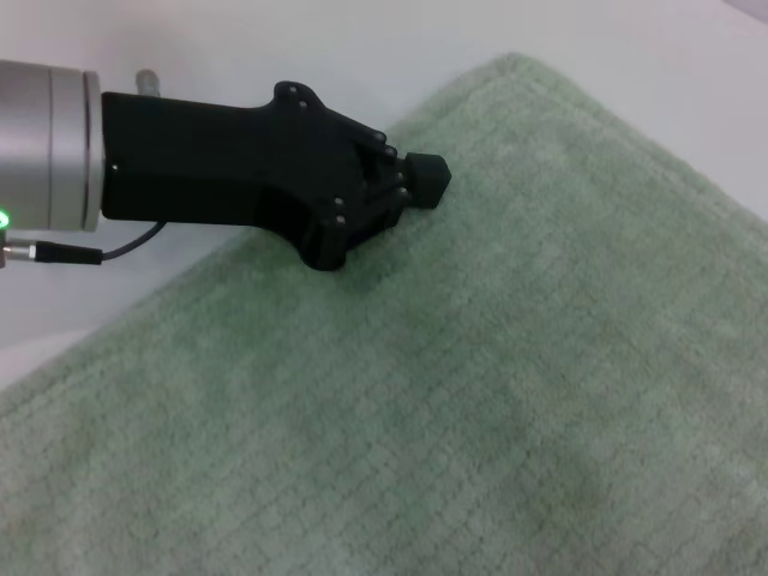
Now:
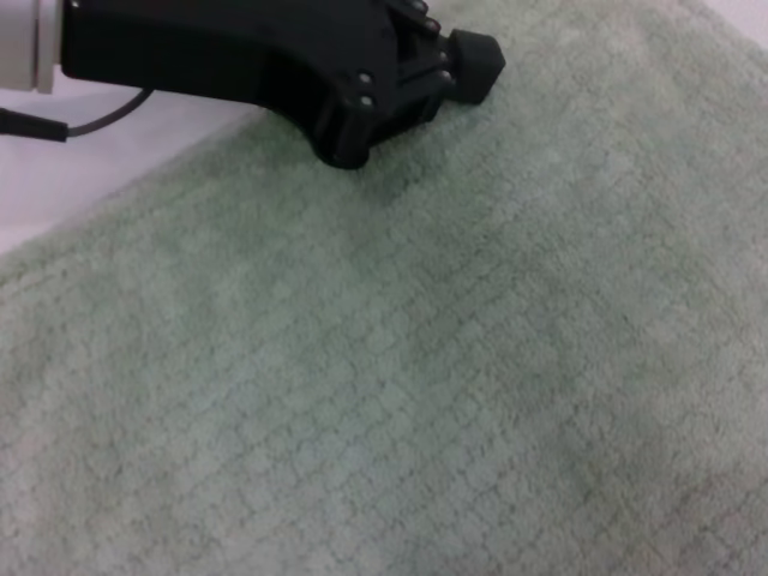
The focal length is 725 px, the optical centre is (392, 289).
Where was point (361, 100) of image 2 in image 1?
[337, 218]
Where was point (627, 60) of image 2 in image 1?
[551, 167]
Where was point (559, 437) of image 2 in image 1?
[516, 478]
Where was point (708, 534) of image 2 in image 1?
[641, 548]
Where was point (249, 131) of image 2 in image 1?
[249, 244]
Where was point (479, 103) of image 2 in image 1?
[435, 208]
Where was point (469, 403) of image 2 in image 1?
[441, 456]
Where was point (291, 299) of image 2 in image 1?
[290, 380]
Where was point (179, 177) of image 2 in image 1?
[193, 286]
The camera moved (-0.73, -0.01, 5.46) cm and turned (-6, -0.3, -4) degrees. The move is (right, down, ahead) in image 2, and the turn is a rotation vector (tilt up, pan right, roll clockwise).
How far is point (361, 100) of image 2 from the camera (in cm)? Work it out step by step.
In image 1: (337, 218)
Lens distortion: small
Without the rotation = (337, 218) rotated by (6, 0.3, 4) degrees = (348, 137)
Parallax in y = 137 - 100 = 37 px
Pixels from centre = 137 - 289 = -152 px
Depth = (focal length · move down - pixels from centre · move ahead) / parallax = (725 · (-0.01) - (-152) · 5.46) / 37 = (-7.25 - (-829.92)) / 37 = 822.67 / 37 = 22.2 cm
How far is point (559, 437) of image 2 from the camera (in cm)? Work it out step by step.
In image 1: (516, 478)
Lens distortion: small
Without the rotation = (516, 478) rotated by (6, 0.3, 4) degrees = (507, 407)
Parallax in x = 507 - 559 = -52 px
Pixels from centre = 507 - 392 = 115 px
Depth = (focal length · move right - pixels from centre · move ahead) / parallax = (725 · (-0.73) - 115 · 5.46) / (-52) = (-529.25 - 627.9) / (-52) = -1157.15 / (-52) = 22.3 cm
